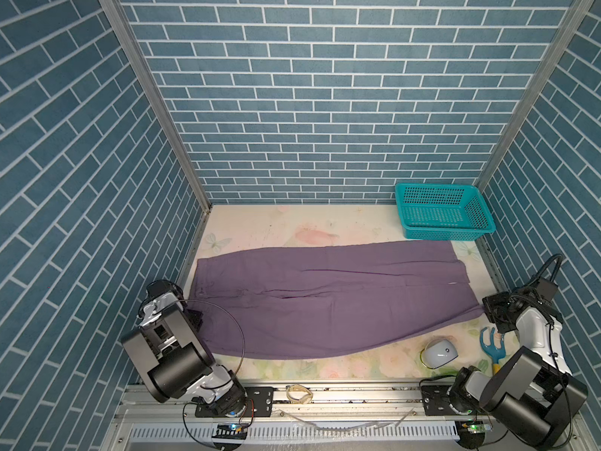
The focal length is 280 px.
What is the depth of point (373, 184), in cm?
119.0
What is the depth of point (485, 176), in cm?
112.9
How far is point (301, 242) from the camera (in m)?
1.103
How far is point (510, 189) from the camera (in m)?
1.008
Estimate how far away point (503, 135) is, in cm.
100.2
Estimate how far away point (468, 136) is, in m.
1.014
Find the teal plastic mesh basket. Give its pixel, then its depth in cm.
(425, 211), 121.7 cm
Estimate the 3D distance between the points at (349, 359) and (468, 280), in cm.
51.6
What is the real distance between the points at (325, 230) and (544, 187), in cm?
75.4
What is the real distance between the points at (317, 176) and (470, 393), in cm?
86.0
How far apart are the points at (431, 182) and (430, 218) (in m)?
0.153
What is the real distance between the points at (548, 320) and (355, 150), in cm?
78.2
